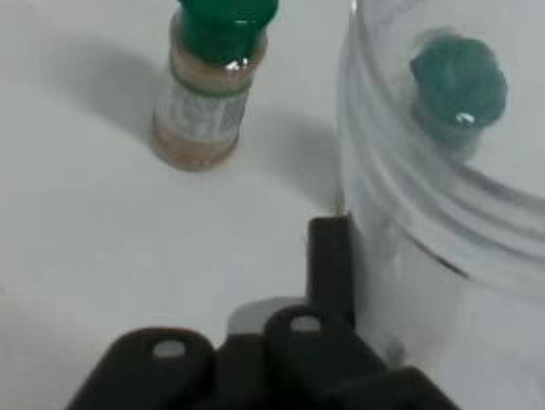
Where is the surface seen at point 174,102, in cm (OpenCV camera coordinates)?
(-3.9, -4.1, 45.5)

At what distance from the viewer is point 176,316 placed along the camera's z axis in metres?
0.455

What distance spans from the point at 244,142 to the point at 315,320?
0.354 m

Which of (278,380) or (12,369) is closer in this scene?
(278,380)

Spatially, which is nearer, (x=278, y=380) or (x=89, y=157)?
(x=278, y=380)

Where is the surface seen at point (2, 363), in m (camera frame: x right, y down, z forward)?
(-0.099, 0.058, 0.433)

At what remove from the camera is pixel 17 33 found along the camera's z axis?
1.661ft

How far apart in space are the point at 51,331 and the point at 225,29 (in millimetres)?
134

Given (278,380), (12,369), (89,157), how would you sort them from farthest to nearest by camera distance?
1. (89,157)
2. (12,369)
3. (278,380)

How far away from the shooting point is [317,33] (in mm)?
541

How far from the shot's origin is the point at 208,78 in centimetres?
43.3

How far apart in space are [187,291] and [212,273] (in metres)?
0.013

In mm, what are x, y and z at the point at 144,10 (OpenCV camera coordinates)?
(-59, -90, 527)

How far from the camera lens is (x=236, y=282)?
46.7cm

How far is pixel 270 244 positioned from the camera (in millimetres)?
479

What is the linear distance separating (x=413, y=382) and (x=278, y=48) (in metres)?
0.419

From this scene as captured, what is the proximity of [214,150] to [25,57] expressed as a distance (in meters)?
0.095

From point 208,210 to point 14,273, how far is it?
8.2 centimetres

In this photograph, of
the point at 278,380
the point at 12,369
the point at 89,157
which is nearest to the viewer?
the point at 278,380

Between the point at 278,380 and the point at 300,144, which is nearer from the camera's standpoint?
the point at 278,380

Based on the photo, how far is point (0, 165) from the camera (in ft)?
1.553

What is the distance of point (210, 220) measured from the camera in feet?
1.573

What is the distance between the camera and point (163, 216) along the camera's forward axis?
476mm
